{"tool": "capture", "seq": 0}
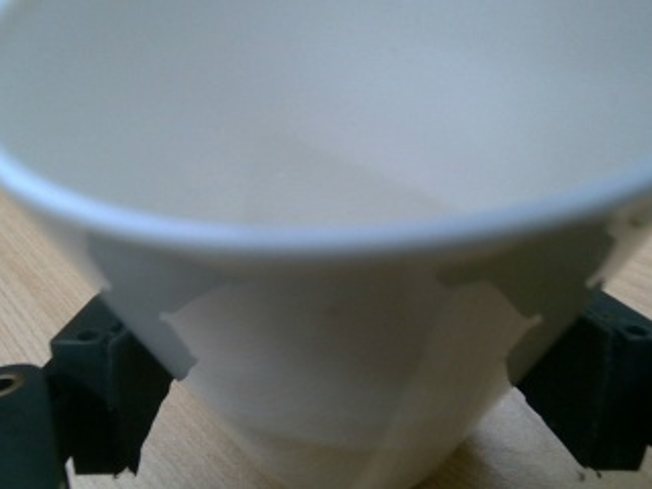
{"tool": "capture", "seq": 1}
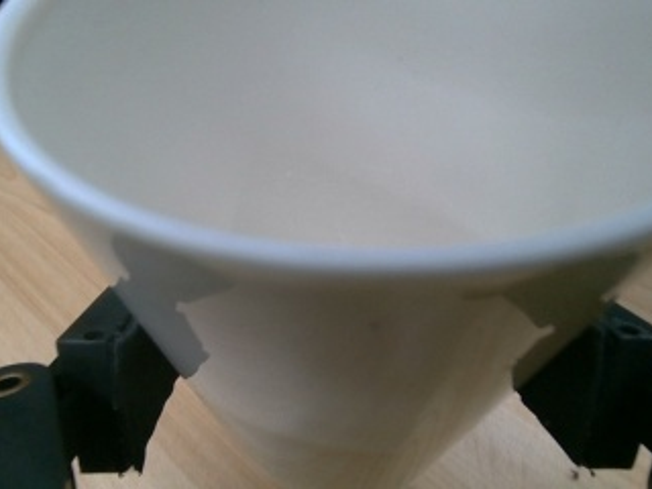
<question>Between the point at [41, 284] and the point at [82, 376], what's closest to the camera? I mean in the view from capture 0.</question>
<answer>the point at [82, 376]</answer>
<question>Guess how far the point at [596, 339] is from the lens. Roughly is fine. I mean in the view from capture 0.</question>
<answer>70 millimeters</answer>
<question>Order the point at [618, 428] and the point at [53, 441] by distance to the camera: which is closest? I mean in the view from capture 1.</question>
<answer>the point at [53, 441]</answer>
